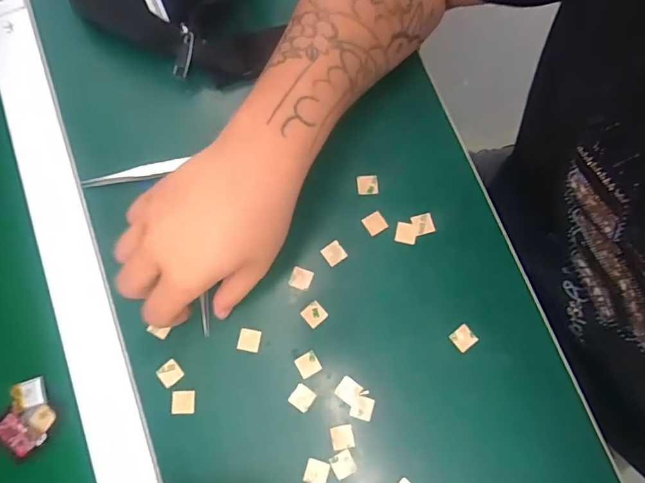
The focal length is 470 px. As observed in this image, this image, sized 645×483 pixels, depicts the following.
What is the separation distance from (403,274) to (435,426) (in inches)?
4.36

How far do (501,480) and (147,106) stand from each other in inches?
21.55

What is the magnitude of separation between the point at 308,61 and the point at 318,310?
0.174 metres

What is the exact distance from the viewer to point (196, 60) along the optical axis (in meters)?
0.379

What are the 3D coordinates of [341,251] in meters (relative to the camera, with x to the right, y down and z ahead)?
(0.015, 0.008, 0.362)

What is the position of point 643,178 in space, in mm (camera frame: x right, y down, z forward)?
(172, -34, 253)

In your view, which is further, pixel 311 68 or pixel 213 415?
pixel 213 415

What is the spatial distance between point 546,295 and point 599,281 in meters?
0.075

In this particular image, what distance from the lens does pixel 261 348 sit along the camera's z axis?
1.138 feet

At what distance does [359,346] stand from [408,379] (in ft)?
0.139

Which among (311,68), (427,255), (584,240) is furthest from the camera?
(427,255)

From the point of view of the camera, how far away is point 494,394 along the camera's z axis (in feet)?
1.116

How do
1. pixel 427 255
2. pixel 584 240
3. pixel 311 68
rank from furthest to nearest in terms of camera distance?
1. pixel 427 255
2. pixel 584 240
3. pixel 311 68

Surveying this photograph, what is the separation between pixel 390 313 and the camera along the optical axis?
0.352 meters

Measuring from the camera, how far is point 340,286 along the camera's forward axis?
0.356 metres

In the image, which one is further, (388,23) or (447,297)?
(447,297)

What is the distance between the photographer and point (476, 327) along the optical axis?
349 millimetres

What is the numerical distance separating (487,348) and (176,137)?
0.481m

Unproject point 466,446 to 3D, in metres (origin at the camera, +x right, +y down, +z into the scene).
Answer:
(0.102, 0.144, 0.333)

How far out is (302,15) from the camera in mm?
312

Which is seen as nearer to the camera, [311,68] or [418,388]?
[311,68]

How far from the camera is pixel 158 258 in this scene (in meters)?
0.281

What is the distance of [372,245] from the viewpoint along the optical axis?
36.6cm
